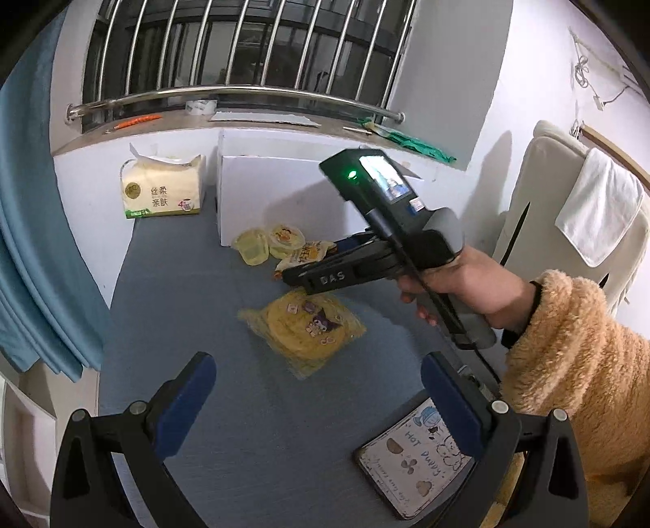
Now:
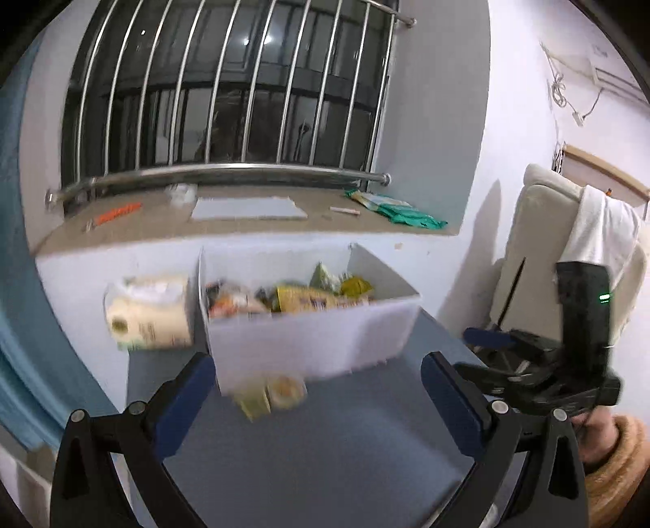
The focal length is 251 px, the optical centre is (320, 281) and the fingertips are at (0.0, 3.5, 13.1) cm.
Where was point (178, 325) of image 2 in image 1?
[189, 188]
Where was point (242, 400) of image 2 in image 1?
[242, 249]
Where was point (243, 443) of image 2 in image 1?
[237, 285]
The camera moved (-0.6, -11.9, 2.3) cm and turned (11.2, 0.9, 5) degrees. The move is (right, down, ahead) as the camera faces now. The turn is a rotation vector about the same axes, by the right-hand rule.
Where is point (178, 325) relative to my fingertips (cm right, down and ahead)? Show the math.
Match in image 1: (189, 188)
Lens distortion: too large to triangulate
Estimated depth: about 30.6 cm
Right of the camera: about -19.8 cm
Down from the camera: about 6.2 cm
From the fingertips = (right, down, depth) - fingertips = (-19.8, 6.2, 30.6) - (0.0, 3.5, 13.1) = (-19.8, 2.7, 17.5) cm
Is that point where the fingertips would close? no
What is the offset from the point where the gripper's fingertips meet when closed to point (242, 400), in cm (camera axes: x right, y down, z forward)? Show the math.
Match in image 1: (242, 249)
Lens distortion: too large to triangulate
Estimated depth: about 25.4 cm
Right of the camera: about -8.9 cm
Down from the camera: about 13.7 cm
From the fingertips = (right, down, depth) - fingertips = (-8.9, 13.7, 25.4) - (0.0, 3.5, 13.1) = (-8.9, 10.2, 12.3) cm
Is that point where the fingertips would close? no
